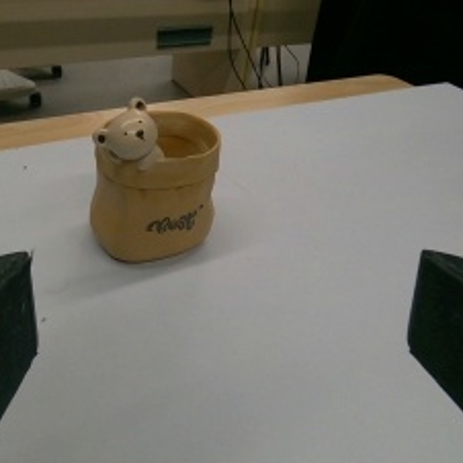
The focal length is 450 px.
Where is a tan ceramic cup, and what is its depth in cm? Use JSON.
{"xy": [152, 212], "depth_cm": 27.4}
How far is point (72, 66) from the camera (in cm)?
219.7
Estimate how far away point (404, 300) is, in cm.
29.2
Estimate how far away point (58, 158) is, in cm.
39.9
